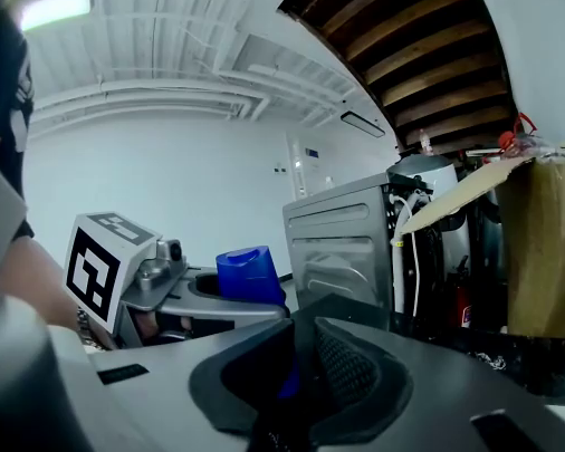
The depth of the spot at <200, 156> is 184.4 centimeters.
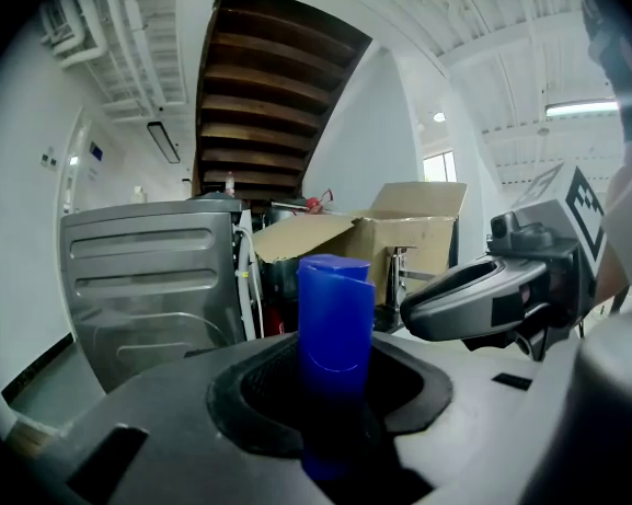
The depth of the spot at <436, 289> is 10.8 centimeters.
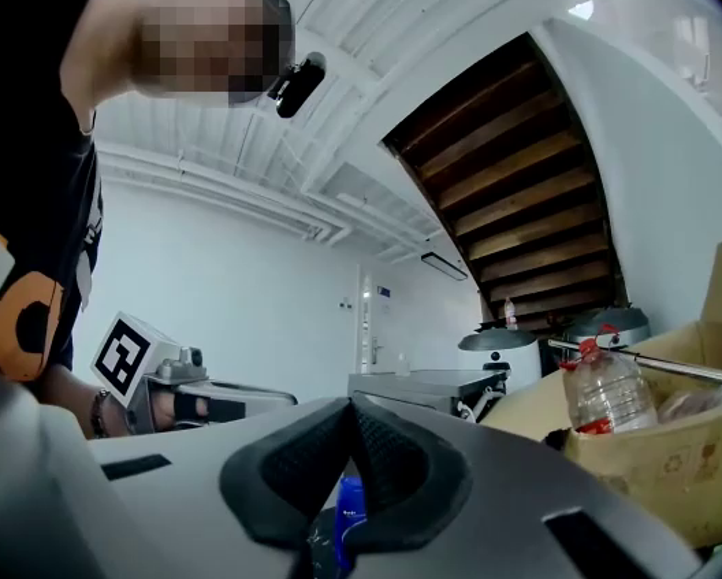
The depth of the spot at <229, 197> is 177.4 centimeters.
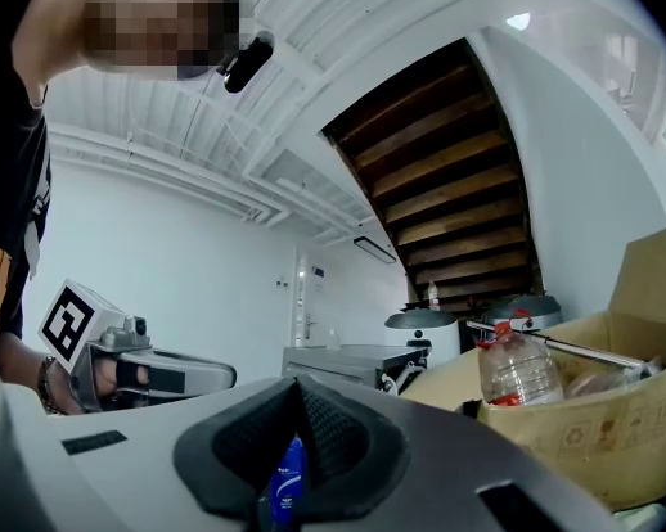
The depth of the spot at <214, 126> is 136.0 centimeters.
